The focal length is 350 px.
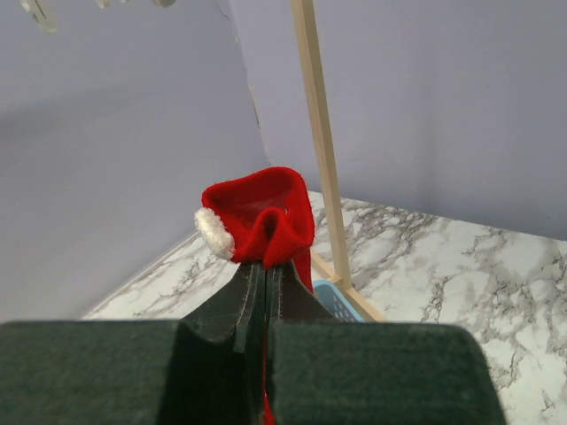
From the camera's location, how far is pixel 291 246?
112mm

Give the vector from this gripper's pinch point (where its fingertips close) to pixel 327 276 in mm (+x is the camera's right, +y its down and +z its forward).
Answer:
(72, 76, 403)

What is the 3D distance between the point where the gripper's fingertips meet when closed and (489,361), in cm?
38.8

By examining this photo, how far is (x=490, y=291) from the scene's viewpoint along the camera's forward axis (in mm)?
489

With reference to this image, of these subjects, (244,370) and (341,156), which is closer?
(244,370)

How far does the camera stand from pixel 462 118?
581 mm

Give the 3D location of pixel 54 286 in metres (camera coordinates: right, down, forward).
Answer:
(-0.394, 0.118, 0.583)

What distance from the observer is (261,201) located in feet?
0.472

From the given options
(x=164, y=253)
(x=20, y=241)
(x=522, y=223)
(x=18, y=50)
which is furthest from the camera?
(x=164, y=253)

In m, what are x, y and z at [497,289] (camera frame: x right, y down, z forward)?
(0.301, 0.103, 0.491)

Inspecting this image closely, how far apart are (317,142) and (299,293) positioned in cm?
34.1

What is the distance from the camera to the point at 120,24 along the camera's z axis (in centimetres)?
57.7

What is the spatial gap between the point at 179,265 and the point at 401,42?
575 millimetres

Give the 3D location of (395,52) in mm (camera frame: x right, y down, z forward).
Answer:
(186, -281, 589)

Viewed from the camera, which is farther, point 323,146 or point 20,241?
point 20,241

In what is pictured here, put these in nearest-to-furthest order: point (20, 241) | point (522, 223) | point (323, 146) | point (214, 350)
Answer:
point (214, 350) → point (323, 146) → point (20, 241) → point (522, 223)

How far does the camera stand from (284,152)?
2.905 feet

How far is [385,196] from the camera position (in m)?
0.764

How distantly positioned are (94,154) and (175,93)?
20.0 cm

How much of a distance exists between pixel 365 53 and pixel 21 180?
0.600 m

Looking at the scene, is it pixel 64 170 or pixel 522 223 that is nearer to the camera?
pixel 64 170

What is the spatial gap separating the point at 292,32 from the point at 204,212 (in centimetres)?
65.9

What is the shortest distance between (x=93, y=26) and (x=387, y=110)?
1.708ft

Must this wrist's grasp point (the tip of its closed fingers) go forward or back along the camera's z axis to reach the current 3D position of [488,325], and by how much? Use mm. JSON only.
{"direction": "forward", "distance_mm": 297}

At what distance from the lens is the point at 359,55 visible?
63.0cm

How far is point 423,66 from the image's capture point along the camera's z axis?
1.882 feet

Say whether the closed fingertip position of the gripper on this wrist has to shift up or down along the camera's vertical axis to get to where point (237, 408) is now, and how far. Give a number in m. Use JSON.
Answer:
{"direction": "down", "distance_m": 0.018}
